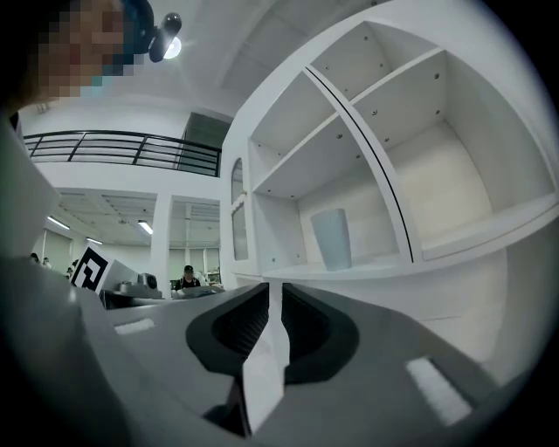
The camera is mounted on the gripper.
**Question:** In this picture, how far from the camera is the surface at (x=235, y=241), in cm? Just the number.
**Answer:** 61.5

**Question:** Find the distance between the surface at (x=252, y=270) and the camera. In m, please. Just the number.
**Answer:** 0.446

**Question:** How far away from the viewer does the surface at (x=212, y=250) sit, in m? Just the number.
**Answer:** 5.093

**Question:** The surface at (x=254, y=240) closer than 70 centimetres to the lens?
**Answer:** yes

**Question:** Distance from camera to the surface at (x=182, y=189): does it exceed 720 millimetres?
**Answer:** yes

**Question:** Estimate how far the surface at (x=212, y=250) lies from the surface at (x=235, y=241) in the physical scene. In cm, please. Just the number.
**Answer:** 525.7

